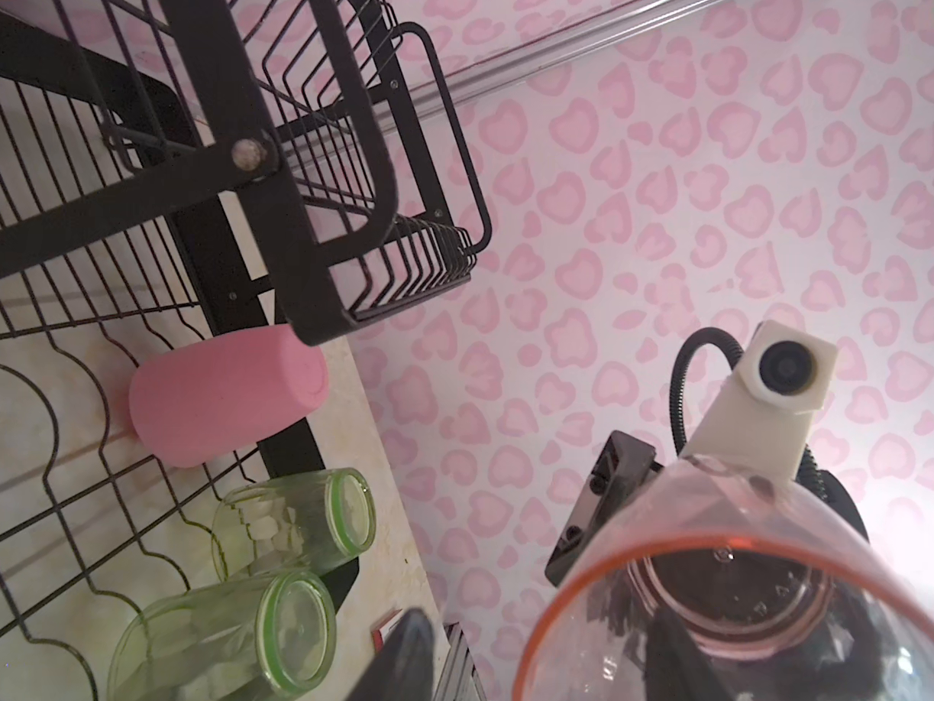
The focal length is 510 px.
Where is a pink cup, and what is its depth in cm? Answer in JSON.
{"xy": [227, 390], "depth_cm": 33.2}
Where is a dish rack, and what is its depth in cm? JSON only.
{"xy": [33, 237], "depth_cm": 15.1}
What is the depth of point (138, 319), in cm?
37.2
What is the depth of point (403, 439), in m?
0.819
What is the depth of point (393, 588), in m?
0.661
